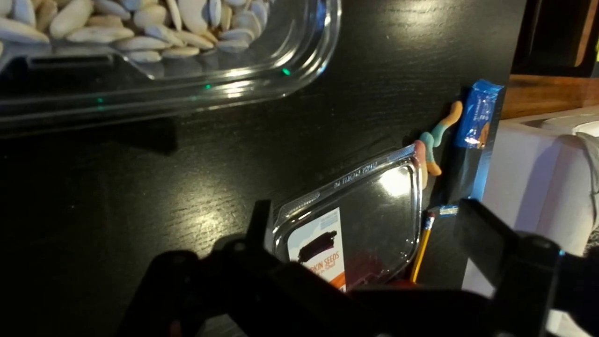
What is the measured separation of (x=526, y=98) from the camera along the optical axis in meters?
2.302

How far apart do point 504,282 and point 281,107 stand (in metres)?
0.157

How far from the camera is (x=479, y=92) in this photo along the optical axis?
0.339 metres

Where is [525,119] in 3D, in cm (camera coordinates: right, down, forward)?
(127.3, -29.2, 196.1)

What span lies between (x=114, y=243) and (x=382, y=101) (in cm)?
20.7

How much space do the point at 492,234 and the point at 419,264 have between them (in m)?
0.259

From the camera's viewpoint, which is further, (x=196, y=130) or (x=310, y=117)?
(x=310, y=117)

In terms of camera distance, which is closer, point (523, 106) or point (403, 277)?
point (403, 277)

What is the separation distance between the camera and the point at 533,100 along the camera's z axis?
238.3 cm

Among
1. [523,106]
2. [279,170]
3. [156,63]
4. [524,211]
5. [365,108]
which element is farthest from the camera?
[523,106]

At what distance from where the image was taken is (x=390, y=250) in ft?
1.102

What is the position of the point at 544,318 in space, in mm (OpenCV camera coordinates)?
(52, 32, 75)

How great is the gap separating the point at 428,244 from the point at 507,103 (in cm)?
216.6

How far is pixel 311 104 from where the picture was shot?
229 millimetres

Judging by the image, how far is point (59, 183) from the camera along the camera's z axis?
0.154 meters

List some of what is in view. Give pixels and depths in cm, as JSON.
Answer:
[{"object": "table", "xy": [154, 196], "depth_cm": 18.1}, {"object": "lid", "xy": [374, 211], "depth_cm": 30.2}]

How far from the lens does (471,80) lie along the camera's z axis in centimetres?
34.3

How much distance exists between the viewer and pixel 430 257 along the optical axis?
0.397 meters
